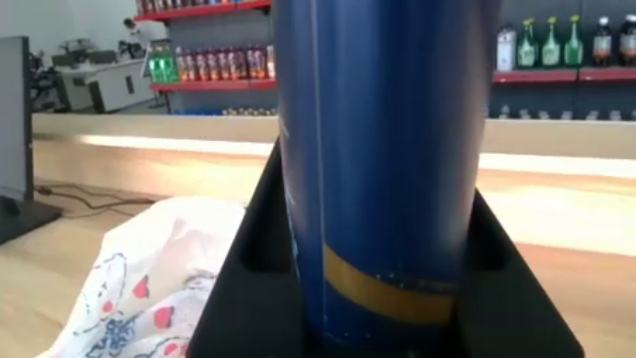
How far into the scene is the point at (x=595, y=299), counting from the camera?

approximately 51.3 cm

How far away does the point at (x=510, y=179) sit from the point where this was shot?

approximately 61.6 cm

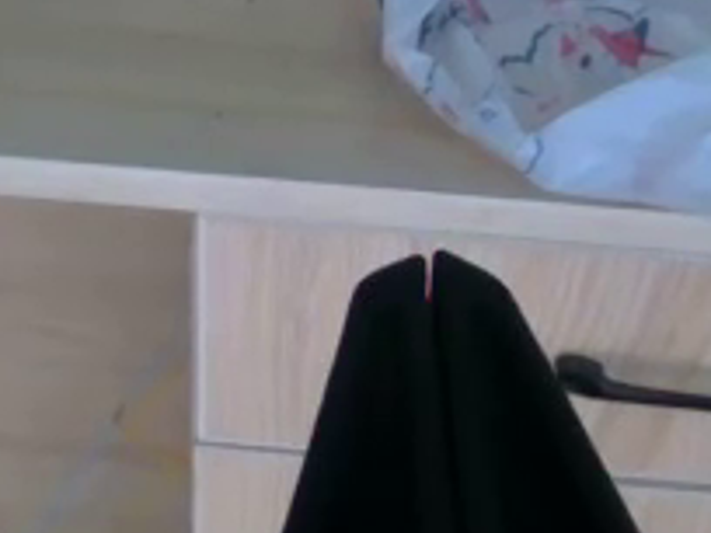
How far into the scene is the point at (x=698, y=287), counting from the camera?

approximately 49.2 cm

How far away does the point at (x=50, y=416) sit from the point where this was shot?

approximately 121.1 cm

